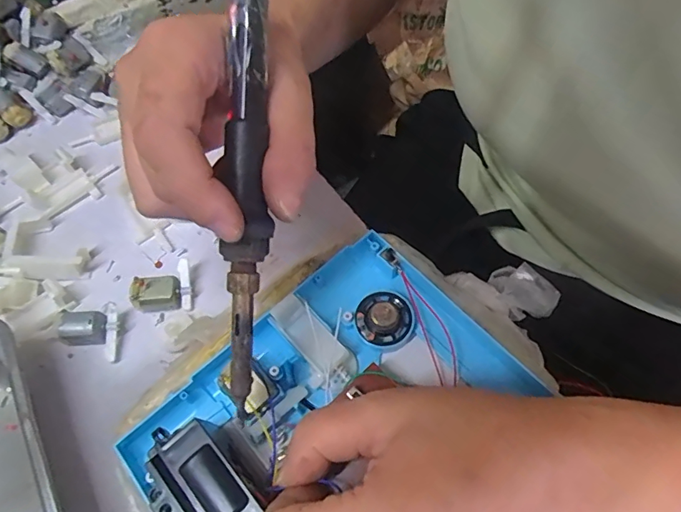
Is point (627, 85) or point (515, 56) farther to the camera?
point (515, 56)

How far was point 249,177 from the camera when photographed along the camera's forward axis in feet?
0.595

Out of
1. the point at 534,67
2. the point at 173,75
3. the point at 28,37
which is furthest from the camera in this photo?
the point at 28,37

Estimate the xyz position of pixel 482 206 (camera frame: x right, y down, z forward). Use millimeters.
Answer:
(110, -38, 360)

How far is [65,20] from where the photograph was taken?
37.7 centimetres

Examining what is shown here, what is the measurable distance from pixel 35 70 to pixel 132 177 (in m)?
0.244

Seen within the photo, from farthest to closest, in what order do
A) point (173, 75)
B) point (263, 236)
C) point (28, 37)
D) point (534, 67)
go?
point (28, 37)
point (534, 67)
point (263, 236)
point (173, 75)

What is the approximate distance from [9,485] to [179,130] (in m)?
0.215

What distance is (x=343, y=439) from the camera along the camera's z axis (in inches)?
6.83

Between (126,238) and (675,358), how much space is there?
400 mm

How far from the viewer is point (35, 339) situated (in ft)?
0.900

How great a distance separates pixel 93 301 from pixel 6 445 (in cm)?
8.7

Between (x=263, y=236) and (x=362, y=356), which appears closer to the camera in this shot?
(x=263, y=236)

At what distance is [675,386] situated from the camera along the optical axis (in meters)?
0.344

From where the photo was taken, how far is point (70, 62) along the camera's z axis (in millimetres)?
363

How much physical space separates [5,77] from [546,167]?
383 mm

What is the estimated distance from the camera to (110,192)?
1.058 feet

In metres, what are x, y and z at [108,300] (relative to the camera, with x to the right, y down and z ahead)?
(-0.144, 0.028, 0.289)

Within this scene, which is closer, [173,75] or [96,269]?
[173,75]

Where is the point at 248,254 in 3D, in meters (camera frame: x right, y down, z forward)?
(-0.035, 0.000, 0.179)

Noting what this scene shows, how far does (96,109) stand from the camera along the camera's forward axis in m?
0.355

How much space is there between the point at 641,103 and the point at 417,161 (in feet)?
0.776

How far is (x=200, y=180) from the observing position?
0.158 metres
